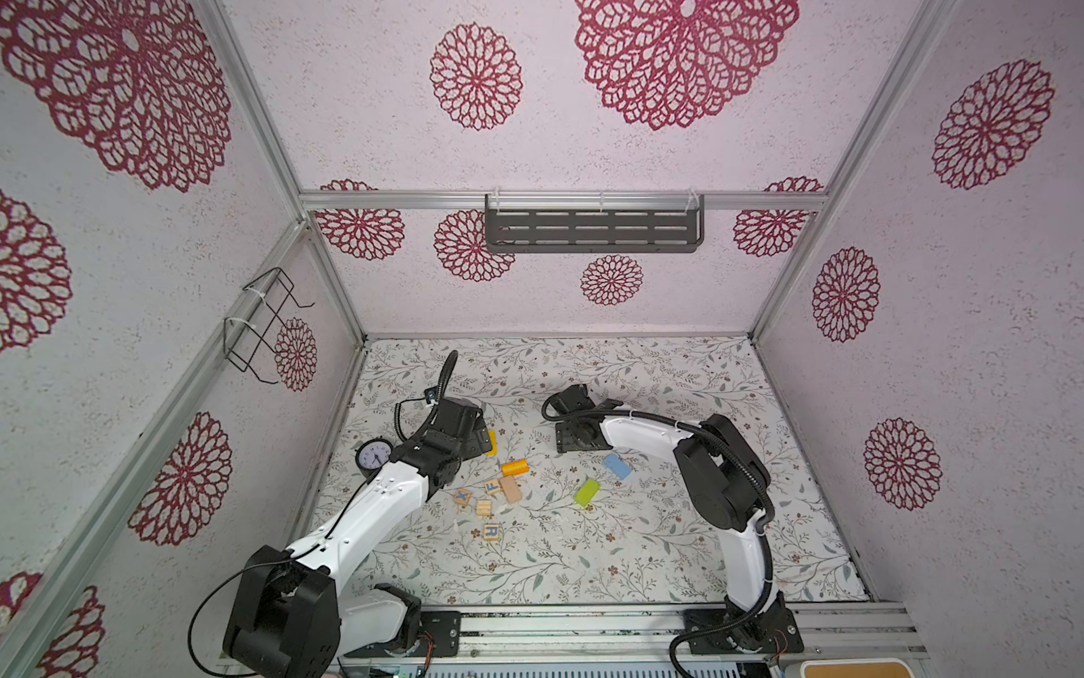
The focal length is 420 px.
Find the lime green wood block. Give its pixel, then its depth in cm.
(584, 496), 92.0 cm
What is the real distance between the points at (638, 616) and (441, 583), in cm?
37.8
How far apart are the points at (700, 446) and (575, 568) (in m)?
0.426
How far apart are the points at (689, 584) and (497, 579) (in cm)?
37.1
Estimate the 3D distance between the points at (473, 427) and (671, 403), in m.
0.598
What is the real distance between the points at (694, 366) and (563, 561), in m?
0.646
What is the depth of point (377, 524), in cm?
50.1
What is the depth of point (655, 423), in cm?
63.5
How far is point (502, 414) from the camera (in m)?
1.067
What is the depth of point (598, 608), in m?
0.791
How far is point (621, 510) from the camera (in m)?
0.909
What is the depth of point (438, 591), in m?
0.804
